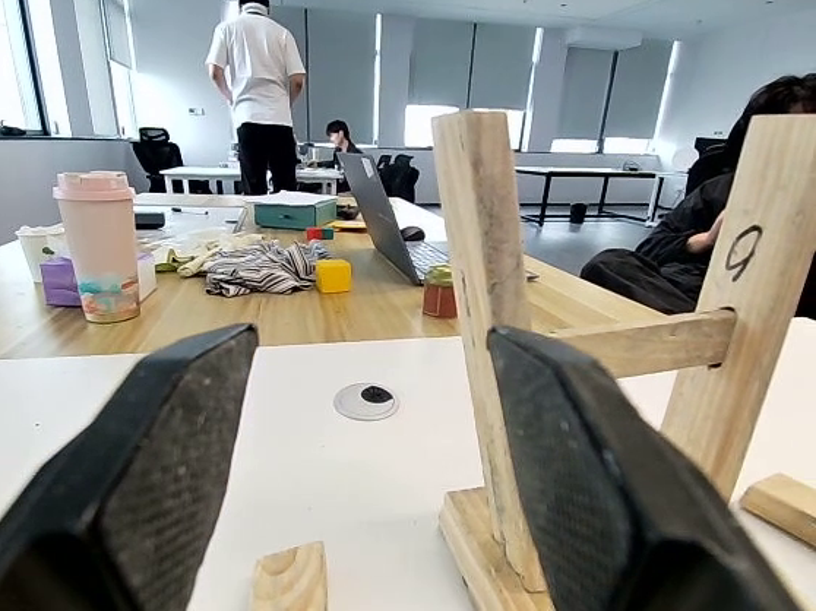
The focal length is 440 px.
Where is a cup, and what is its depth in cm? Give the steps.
Position in the image: (95, 200)
Edges: (92, 173), (100, 321)
Span in the image = √((100 - 92)² + (321 - 173)²) = 148 px
True span ≈ 16.6 cm
Distance = focal length × true span / span in the image = 440 × 16.6 / 148 = 49.4 cm
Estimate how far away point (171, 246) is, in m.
0.750
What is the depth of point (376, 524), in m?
0.256
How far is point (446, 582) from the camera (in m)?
0.223
